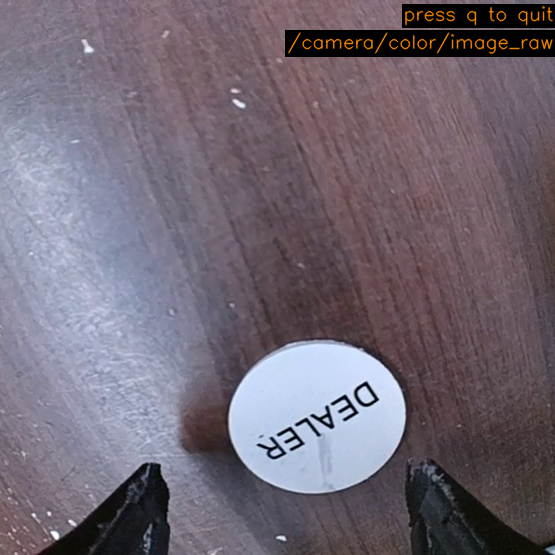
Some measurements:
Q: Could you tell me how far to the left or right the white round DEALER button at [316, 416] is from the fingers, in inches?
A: 0.3 inches right
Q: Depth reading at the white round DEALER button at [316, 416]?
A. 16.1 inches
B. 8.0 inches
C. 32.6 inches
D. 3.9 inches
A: D
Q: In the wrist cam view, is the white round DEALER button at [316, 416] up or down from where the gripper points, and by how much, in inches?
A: 0.5 inches up
